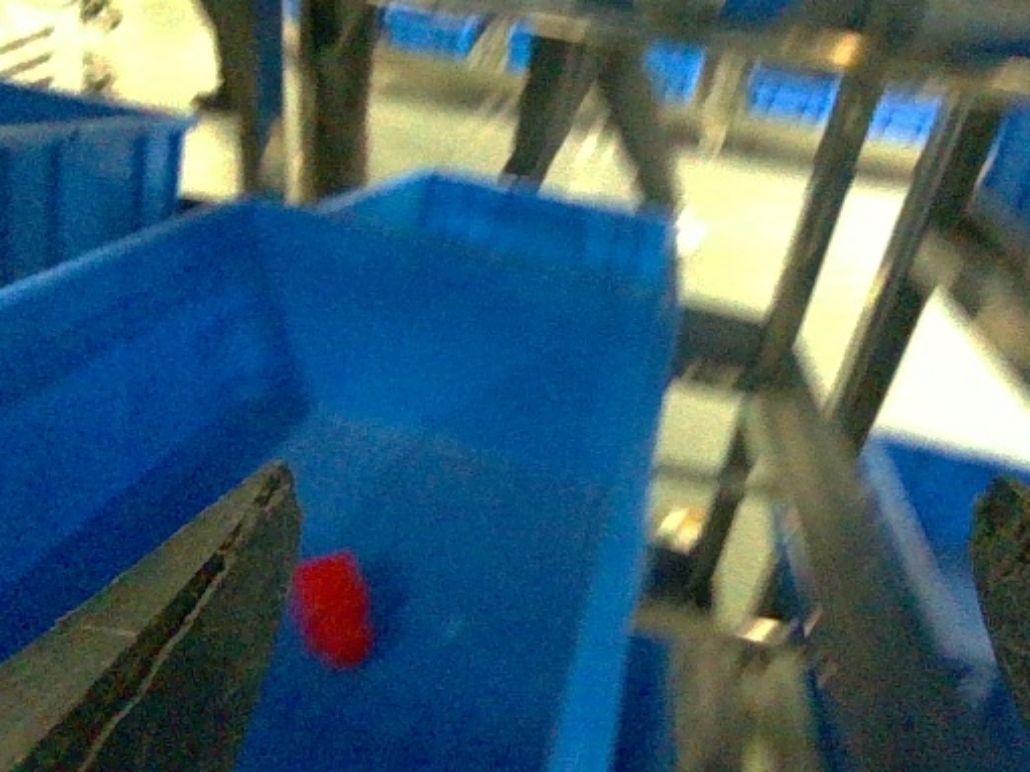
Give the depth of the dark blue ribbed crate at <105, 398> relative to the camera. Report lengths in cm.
46.9 cm
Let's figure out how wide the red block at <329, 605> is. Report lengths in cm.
4.2 cm
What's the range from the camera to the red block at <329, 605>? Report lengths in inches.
16.8 in
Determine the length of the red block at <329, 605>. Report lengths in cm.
5.9 cm
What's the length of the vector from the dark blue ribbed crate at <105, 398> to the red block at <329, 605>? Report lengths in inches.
7.2 in
